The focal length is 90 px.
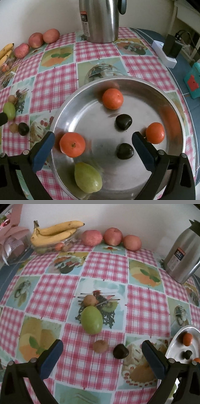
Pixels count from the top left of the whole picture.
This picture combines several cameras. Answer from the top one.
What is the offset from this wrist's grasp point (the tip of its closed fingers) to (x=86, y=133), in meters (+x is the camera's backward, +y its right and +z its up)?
(-0.026, -0.014, -0.012)

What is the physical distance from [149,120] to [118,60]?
0.163m

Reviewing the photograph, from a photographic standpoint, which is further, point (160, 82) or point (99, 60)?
point (99, 60)

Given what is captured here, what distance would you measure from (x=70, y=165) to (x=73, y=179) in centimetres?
2.5

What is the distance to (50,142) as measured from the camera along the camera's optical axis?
8.6 centimetres

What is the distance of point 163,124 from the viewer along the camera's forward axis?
14.8 centimetres

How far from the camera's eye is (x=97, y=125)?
6.26 inches

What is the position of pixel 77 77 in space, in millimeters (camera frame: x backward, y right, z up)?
(-208, -52, 52)

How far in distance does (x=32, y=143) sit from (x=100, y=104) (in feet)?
0.540

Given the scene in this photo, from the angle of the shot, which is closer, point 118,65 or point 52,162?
point 52,162

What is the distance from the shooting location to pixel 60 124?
0.446ft

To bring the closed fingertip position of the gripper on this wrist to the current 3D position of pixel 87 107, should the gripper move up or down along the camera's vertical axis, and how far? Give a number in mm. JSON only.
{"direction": "up", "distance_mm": 31}

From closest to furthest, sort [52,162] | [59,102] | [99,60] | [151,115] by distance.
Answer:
[52,162] → [151,115] → [59,102] → [99,60]

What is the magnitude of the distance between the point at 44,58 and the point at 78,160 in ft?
1.035

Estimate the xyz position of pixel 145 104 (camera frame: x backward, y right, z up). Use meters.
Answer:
(-0.168, 0.088, -0.007)

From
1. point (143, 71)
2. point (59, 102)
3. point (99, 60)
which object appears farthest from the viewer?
point (99, 60)

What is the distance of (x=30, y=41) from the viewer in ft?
0.879

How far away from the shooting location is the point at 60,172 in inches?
3.89

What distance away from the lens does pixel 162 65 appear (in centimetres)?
22.6

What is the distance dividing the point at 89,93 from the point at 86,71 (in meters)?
0.077

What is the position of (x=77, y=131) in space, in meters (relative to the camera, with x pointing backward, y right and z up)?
(-0.152, -0.039, -0.054)

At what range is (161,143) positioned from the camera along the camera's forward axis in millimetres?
136

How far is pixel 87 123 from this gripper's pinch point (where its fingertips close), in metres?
0.036

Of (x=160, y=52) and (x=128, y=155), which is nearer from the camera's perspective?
(x=128, y=155)

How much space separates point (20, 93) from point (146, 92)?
1.044 ft

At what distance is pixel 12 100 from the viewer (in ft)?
0.574

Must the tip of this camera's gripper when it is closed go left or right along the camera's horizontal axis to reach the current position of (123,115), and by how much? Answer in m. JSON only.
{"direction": "right", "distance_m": 0.047}
